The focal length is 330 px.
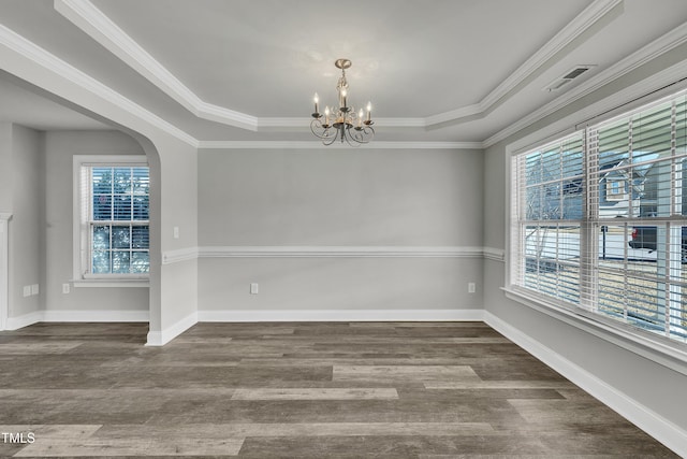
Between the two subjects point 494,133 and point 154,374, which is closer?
point 154,374

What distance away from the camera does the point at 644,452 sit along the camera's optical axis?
1.96m

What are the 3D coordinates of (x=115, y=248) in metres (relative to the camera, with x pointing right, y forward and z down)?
(-3.04, 4.46, 0.26)

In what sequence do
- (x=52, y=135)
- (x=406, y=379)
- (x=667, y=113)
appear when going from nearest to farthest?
(x=667, y=113), (x=406, y=379), (x=52, y=135)

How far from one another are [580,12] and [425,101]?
5.14ft

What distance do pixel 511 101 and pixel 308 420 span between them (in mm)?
3100

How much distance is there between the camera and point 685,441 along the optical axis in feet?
6.23

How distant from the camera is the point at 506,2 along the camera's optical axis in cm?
191

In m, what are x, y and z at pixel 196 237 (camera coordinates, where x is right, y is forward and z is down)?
(-1.95, 4.46, 0.10)

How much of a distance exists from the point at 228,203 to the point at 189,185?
20.3 inches

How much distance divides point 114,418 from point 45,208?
3480 mm

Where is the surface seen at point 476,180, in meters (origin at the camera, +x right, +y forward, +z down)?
(1.79, 4.52, -0.67)

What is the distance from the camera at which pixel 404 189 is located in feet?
14.8

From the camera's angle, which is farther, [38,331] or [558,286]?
[38,331]

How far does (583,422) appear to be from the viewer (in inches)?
88.0

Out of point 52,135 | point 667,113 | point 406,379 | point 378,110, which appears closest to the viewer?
point 667,113

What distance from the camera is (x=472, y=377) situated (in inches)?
113

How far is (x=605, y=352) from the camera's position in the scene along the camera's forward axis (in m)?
2.46

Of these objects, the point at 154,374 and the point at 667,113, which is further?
the point at 154,374

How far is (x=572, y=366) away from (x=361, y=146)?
3260 mm

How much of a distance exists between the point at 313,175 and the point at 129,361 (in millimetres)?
2881

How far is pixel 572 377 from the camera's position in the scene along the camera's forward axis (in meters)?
2.78

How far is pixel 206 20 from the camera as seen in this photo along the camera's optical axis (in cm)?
209
